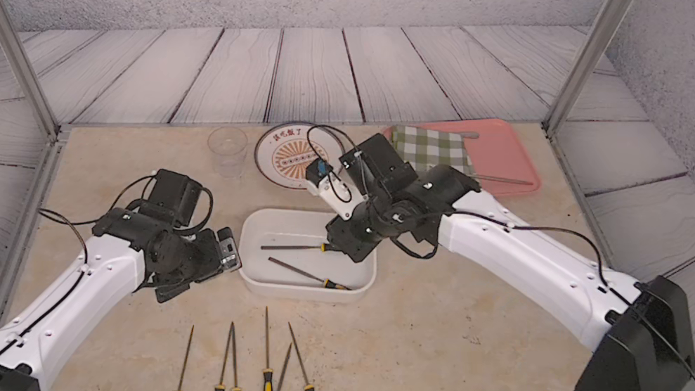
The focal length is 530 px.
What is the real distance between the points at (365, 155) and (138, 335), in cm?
53.5
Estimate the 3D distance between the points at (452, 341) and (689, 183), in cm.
46.4
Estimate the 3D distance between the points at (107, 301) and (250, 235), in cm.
47.3
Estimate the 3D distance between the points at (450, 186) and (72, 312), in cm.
41.0
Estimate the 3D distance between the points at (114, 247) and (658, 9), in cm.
99.3
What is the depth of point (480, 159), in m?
1.17
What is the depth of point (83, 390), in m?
0.85
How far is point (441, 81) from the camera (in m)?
1.19
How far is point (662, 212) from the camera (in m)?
0.94
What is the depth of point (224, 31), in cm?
109.0
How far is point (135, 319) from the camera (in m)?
0.94
